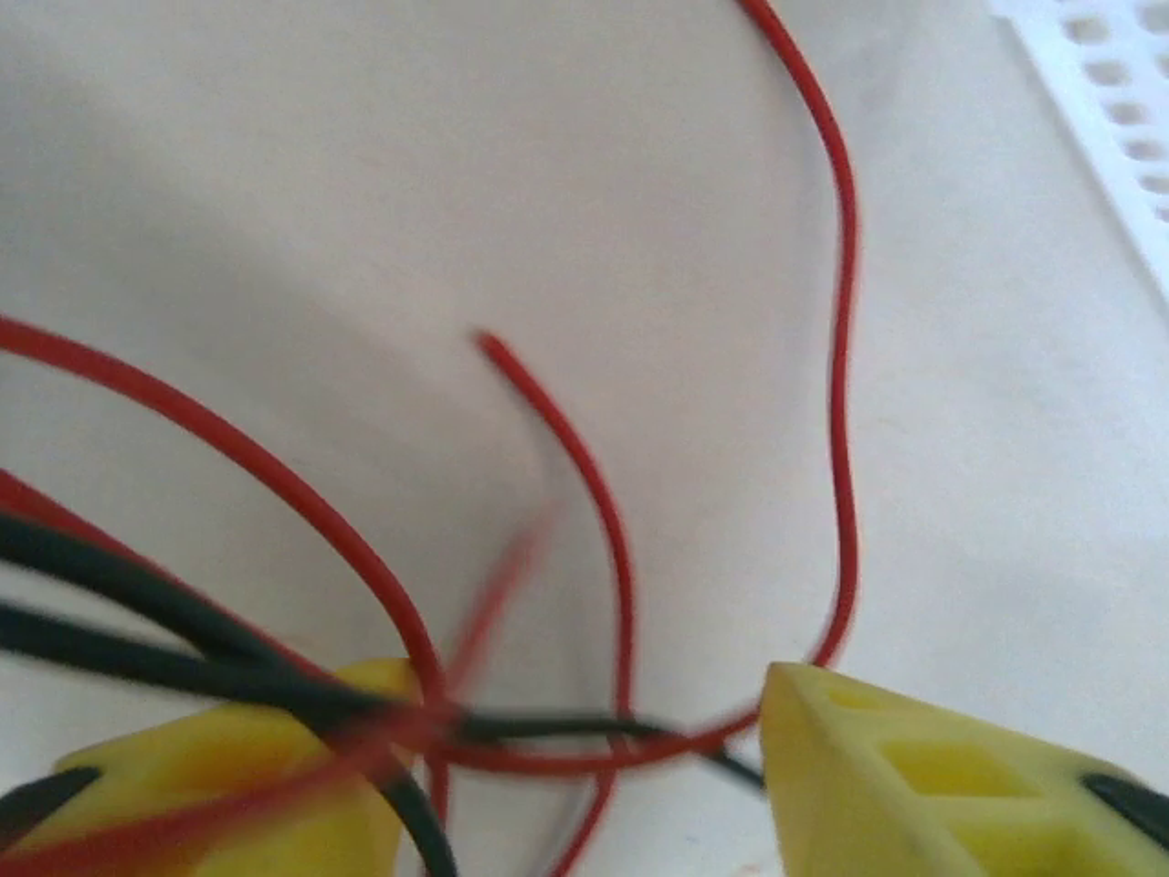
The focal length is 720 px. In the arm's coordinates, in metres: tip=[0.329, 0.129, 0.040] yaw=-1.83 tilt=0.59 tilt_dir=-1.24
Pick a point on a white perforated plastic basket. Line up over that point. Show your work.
White perforated plastic basket: at (1098, 53)
Going straight down, the gripper lands at: (511, 622)
Error right in the image ~ 0.111 m
Error up in the image ~ 0.100 m
Image right, in the arm's axes = (cos(yaw), sin(yaw)) = (cos(-1.83), sin(-1.83)) = (-0.256, -0.967)
Image up, in the arm's axes = (-sin(yaw), cos(yaw)) = (0.967, -0.256)
Move = error right * image right + error up * image up = 0.111 * (-0.256, -0.967) + 0.100 * (0.967, -0.256) = (0.068, -0.133) m
Goal = tip + move = (0.329, 0.129) + (0.068, -0.133) = (0.397, -0.004) m
Distance to move = sqrt(0.068**2 + (-0.133)**2) = 0.149 m
Already lined up (within 0.02 m)? 0.149 >= 0.02, so no
